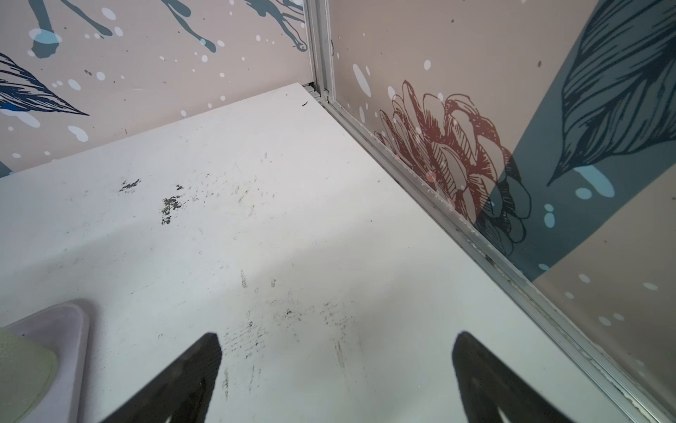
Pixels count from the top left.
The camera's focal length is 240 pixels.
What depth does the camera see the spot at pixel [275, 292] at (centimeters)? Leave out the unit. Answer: 24.1
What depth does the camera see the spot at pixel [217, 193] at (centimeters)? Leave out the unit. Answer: 33.1
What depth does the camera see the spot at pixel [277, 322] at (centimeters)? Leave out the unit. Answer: 22.4
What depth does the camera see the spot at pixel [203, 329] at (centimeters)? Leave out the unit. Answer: 22.4
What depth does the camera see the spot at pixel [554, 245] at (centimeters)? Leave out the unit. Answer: 23.5
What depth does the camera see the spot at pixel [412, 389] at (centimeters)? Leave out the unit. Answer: 18.7
